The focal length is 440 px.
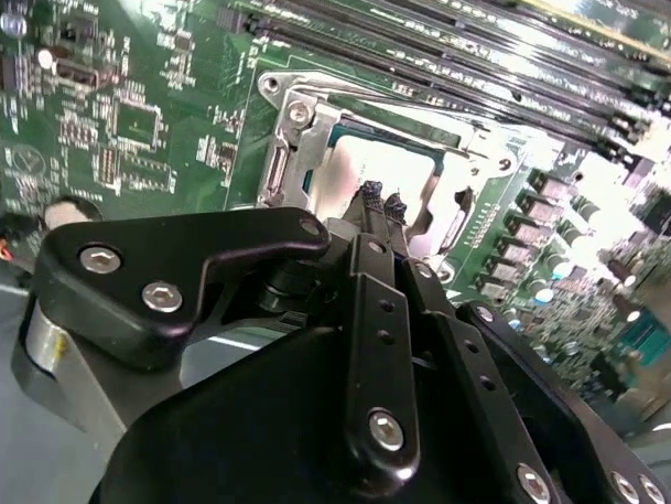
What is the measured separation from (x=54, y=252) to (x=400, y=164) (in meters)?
0.121

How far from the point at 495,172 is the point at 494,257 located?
40 millimetres

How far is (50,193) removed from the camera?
17.9 centimetres

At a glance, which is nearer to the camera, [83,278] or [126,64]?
[83,278]

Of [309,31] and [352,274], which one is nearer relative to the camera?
[352,274]

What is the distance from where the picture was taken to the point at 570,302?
0.680 ft

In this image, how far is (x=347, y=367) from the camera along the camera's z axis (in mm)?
72

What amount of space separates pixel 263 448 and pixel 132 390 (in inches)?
0.91

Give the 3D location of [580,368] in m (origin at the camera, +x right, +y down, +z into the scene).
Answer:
(0.130, 0.062, 0.231)

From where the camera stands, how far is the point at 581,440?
0.087 m

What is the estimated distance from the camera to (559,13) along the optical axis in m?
0.141

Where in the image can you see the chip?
(347,171)

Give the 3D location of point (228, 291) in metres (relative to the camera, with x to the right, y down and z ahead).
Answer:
(-0.024, 0.009, 0.099)

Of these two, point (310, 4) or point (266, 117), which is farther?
point (266, 117)

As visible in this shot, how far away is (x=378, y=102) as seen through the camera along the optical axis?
0.157 meters

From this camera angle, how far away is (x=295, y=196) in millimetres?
172

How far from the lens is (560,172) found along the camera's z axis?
173 millimetres

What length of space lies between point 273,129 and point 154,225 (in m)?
0.087

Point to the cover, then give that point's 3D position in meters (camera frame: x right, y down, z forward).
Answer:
(291, 138), at (-0.016, -0.042, 0.163)
